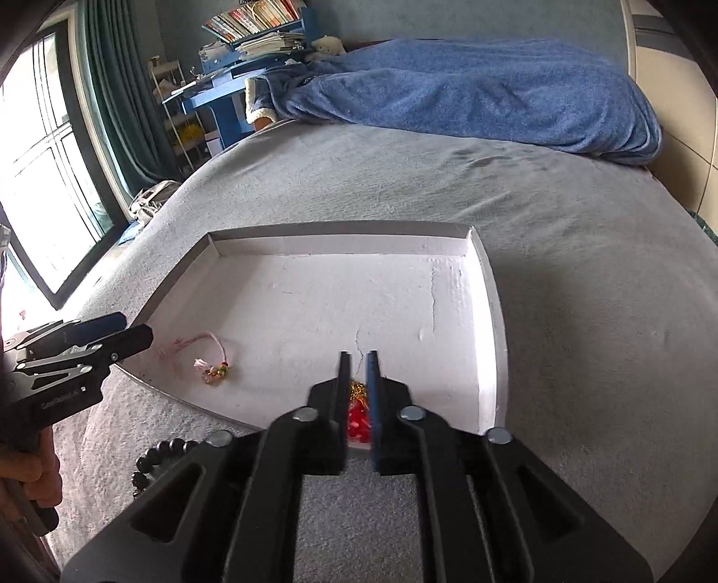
Camera-to-spot at pixel (542, 293) range? No need to be exact. about 8 in
Measure how much further back the spot at pixel (391, 159) is relative to the spot at pixel (553, 426). No need to be exact. about 13 in
How far is the spot at pixel (293, 113) to the spot at pixel (391, 159)? No need to be exact. about 20 in
Work out how far the spot at pixel (378, 419) is from the spot at pixel (408, 67). No need to be exact. about 42 in
How far is the spot at pixel (542, 293) away from the spot at pixel (404, 175)? No need to be exact. about 11 in
Of the two, the spot at pixel (293, 113) and the spot at pixel (404, 175), which one is farther back? the spot at pixel (293, 113)
Need to know the nearer one: the spot at pixel (408, 67) or the spot at pixel (378, 419). the spot at pixel (378, 419)
